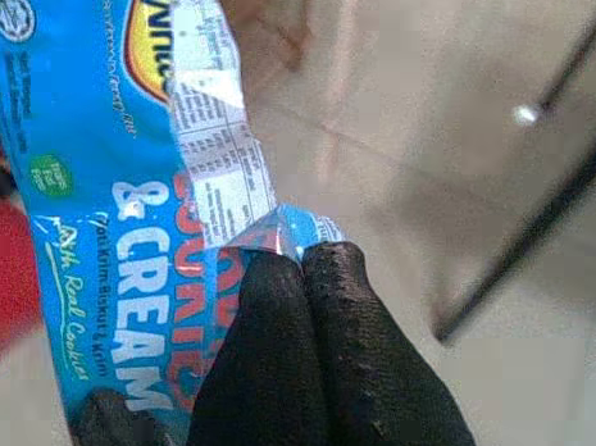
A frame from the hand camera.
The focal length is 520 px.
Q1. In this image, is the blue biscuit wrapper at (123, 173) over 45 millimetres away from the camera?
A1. Yes.

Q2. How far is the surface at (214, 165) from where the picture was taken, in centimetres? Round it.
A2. Around 11 centimetres.

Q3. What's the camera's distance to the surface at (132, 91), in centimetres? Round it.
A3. Roughly 10 centimetres from the viewpoint.

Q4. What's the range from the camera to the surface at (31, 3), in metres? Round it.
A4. Roughly 0.09 metres.

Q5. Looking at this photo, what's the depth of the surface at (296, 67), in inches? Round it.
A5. 39 inches.

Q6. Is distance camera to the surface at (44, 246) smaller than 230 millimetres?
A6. Yes.

